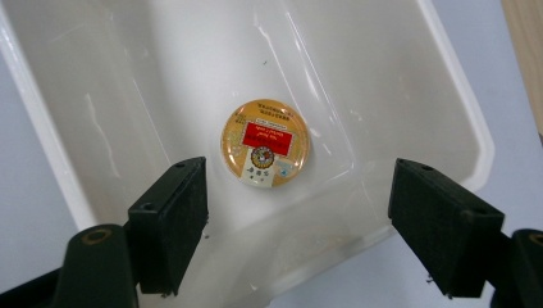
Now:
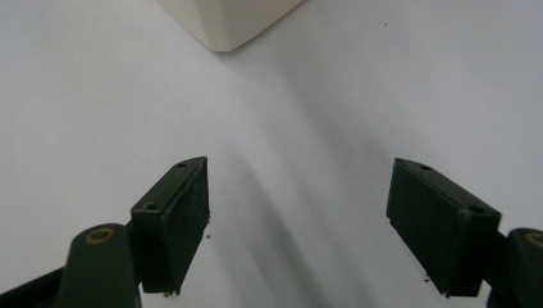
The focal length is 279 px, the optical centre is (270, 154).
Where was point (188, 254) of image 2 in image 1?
on the gripper
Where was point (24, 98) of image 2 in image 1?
[63, 226]
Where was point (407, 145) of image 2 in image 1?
out of view
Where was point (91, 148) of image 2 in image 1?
hidden
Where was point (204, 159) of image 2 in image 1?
on the gripper
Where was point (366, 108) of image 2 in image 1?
[284, 296]
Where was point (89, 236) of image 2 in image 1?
on the gripper
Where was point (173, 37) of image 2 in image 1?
hidden
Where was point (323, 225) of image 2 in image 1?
out of view
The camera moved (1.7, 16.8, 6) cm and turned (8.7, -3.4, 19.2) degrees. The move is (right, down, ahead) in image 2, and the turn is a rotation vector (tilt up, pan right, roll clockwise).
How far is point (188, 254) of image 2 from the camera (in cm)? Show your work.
Match in image 1: it moves with the camera, so can't triangulate
Depth by eye ~ 8.2 cm
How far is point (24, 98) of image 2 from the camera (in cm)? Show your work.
Match in image 1: (63, 226)
Lens distortion: small
Without the rotation = (63, 226) rotated by (-8.7, 3.4, -19.2) degrees = (117, 334)
Shift in y = 334 - 98 = 236 px
Pixels from centre = 334 - 154 = 180 px
Depth = (focal length * move down - pixels from centre * move ahead) / shift = (279 * 16.8 - 180 * 6) / 236 = (4687.2 - 1080) / 236 = 3607.2 / 236 = 15.3 cm
